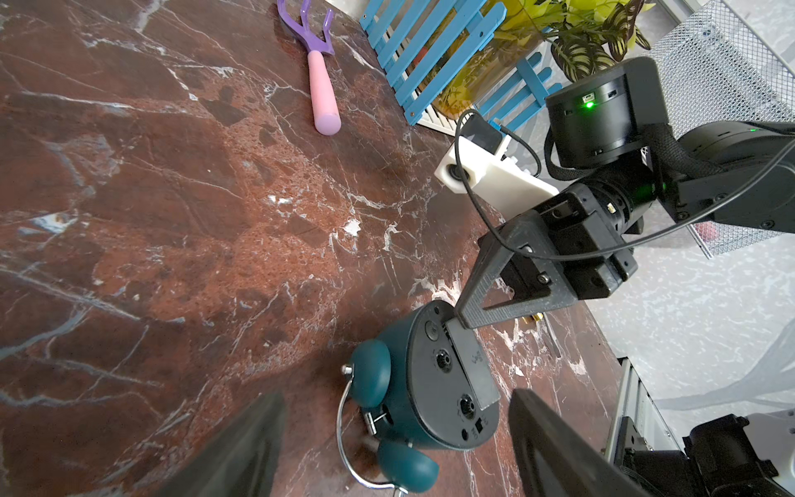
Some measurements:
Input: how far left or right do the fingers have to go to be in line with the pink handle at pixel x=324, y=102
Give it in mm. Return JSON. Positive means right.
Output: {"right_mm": -70}
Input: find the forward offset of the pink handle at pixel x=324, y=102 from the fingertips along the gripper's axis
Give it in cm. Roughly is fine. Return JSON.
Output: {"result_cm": 24}
